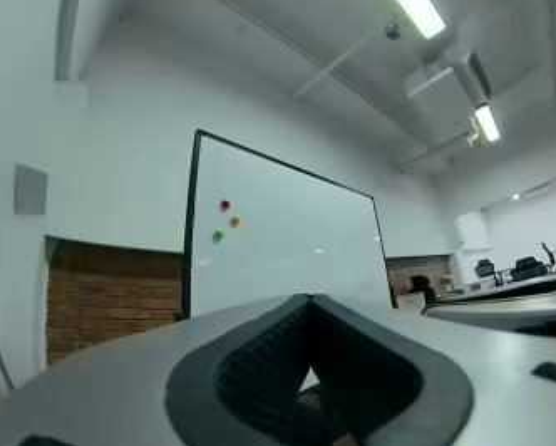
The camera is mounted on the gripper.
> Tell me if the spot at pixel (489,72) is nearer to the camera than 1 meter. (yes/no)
no
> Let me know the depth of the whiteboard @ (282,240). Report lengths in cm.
Close to 94.5 centimeters.
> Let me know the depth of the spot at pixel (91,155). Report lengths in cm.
About 115.7 centimeters from the camera.
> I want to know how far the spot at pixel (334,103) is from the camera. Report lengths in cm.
Looks like 255.3 centimeters.
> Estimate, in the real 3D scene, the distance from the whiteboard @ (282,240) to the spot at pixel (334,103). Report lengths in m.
About 2.212 meters, straight-line.
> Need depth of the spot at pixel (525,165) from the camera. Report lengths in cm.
Maybe 318.1 centimeters.
